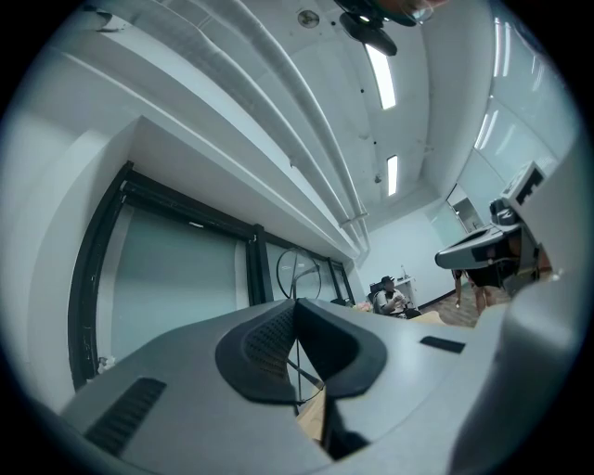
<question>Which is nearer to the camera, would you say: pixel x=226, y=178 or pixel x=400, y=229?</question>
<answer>pixel x=226, y=178</answer>
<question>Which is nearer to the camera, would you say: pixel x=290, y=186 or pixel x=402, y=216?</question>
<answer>pixel x=290, y=186</answer>
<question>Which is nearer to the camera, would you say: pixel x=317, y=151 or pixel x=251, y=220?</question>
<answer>pixel x=251, y=220</answer>
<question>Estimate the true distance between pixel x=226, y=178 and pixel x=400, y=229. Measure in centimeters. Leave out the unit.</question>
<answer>432.2</answer>
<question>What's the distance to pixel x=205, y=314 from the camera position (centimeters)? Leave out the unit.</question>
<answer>55.0</answer>
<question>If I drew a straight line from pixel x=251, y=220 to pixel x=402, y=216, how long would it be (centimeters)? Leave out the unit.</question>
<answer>427.8</answer>
